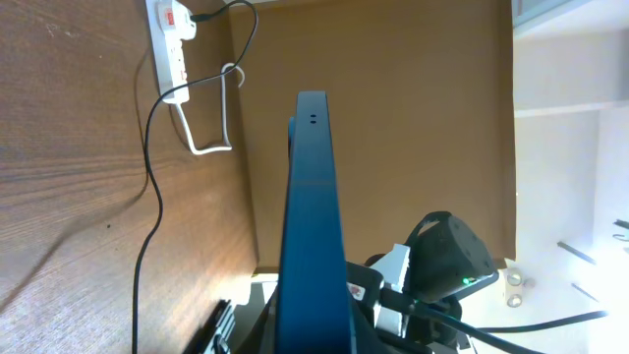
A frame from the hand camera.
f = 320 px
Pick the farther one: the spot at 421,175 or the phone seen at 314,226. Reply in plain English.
The spot at 421,175 is deeper.
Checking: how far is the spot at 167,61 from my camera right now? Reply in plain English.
0.511 metres, roughly.
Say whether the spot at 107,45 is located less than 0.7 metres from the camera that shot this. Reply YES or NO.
YES.
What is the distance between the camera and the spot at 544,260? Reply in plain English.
Depth: 2.556 metres.
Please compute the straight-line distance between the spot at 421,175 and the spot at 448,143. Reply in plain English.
Just about 0.120 metres.
